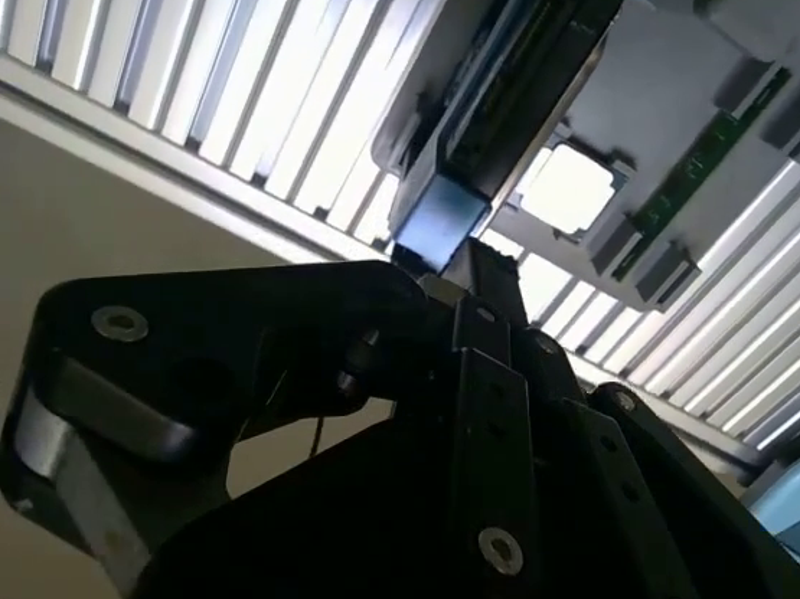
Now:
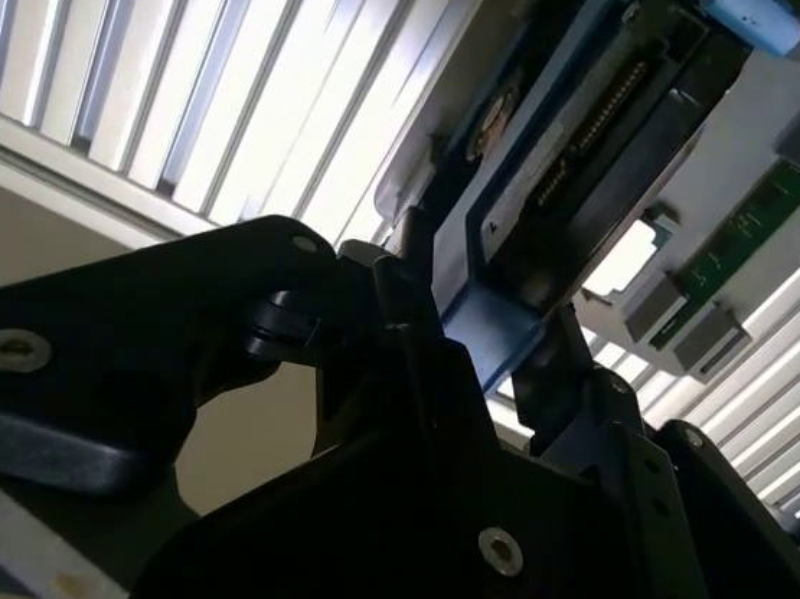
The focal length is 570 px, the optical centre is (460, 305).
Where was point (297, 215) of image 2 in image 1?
[305, 168]
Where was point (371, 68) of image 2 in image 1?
[366, 37]
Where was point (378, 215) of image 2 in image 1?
[375, 165]
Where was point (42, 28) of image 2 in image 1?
[91, 7]
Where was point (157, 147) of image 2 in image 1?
[185, 110]
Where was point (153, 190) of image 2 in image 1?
[182, 146]
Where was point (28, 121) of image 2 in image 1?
[77, 86]
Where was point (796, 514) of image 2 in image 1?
[758, 446]
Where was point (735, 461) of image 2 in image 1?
[697, 397]
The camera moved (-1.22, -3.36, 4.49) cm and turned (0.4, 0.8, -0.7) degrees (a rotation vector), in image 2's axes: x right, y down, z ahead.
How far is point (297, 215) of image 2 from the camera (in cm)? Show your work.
Match in image 1: (305, 168)
Lens distortion: small
Without the rotation = (305, 168) rotated by (-0.4, -0.8, 0.7) degrees = (298, 170)
Shift in y = 170 - 215 = -45 px
Pixels from centre = 170 - 305 = -135 px
Depth = (focal length · move down - pixels from centre · move ahead) / shift = (570 · (-3.36) - (-135) · 4.49) / (-45) = (-1915.2 - (-606.15)) / (-45) = -1309.05 / (-45) = 29.1 cm
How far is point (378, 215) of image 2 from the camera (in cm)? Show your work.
Match in image 1: (375, 165)
Lens distortion: small
Without the rotation = (375, 165) rotated by (-0.4, -0.8, 0.7) degrees = (369, 168)
Shift in y = 168 - 215 = -47 px
Pixels from centre = 168 - 305 = -137 px
Depth = (focal length · move down - pixels from centre · move ahead) / shift = (570 · (-3.36) - (-137) · 4.49) / (-47) = (-1915.2 - (-615.13)) / (-47) = -1300.07 / (-47) = 27.7 cm
